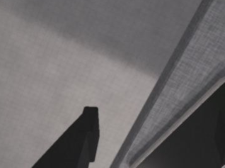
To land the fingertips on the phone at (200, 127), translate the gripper 49 mm to the right, 94 mm down and 103 mm forward.
